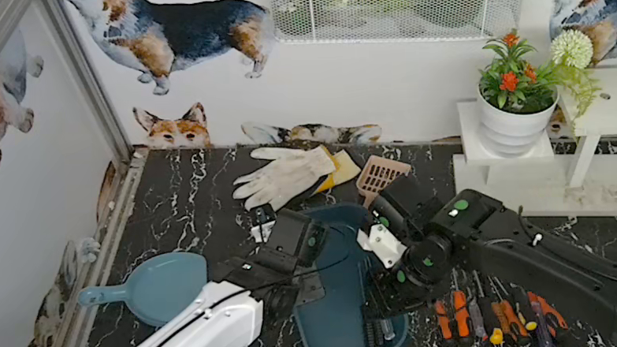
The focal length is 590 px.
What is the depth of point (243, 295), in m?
0.597
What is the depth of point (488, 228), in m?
0.621
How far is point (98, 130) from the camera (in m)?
1.183
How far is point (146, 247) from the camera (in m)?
1.082
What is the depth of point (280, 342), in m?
0.960
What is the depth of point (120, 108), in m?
1.190
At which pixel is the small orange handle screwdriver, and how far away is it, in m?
(511, 313), 0.967 m
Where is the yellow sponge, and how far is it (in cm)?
(345, 166), 119.1 cm
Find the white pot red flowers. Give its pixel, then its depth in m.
(517, 97), 0.889 m
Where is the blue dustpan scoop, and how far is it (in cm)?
(150, 289), 102.9 cm
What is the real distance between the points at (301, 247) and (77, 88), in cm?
67.4
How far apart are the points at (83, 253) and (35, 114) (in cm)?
28.9
